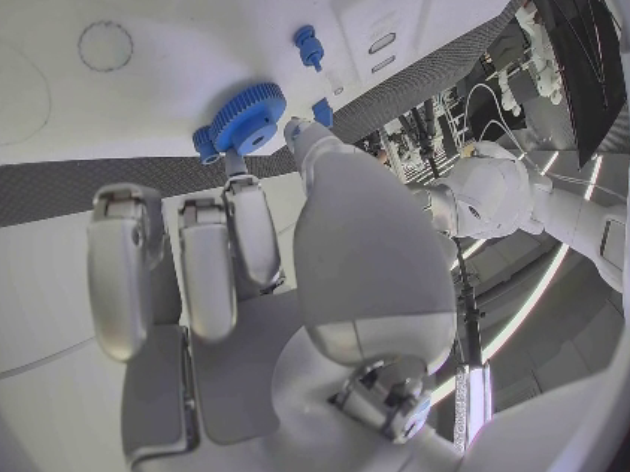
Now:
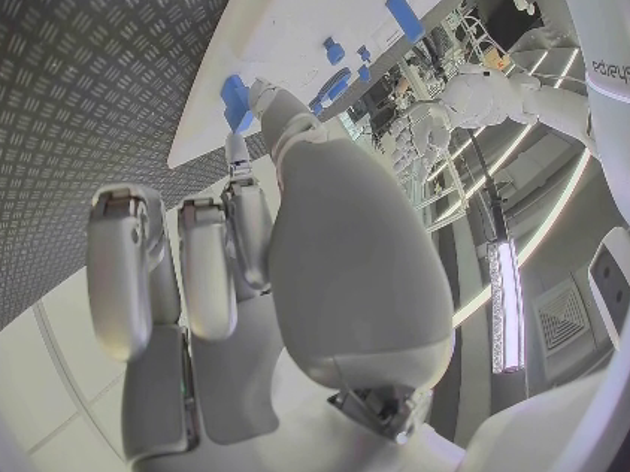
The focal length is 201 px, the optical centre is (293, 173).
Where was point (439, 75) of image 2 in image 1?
[426, 155]
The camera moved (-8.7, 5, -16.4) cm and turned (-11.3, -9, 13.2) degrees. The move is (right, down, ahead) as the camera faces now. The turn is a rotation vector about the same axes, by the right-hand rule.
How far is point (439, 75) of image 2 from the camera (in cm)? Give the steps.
In image 1: (426, 155)
Lens distortion: too large to triangulate
Estimated depth: about 71.0 cm
